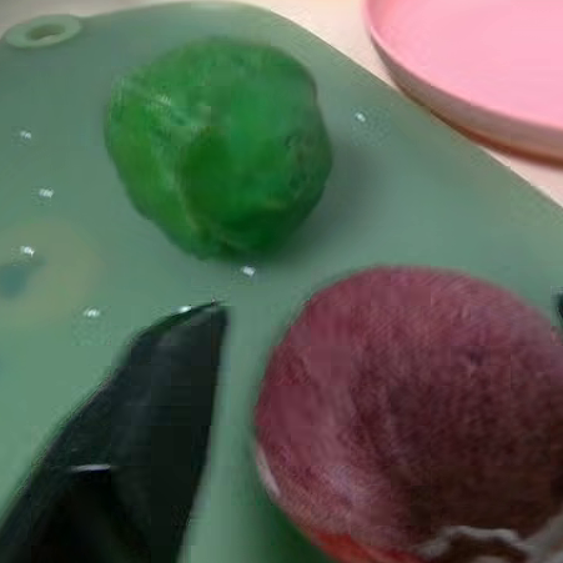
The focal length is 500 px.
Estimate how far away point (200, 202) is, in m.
0.119
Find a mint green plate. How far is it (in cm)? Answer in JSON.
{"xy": [416, 195], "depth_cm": 16.5}
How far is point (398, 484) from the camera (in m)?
0.071
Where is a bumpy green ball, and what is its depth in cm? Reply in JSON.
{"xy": [219, 145], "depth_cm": 11.3}
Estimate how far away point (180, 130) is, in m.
0.113
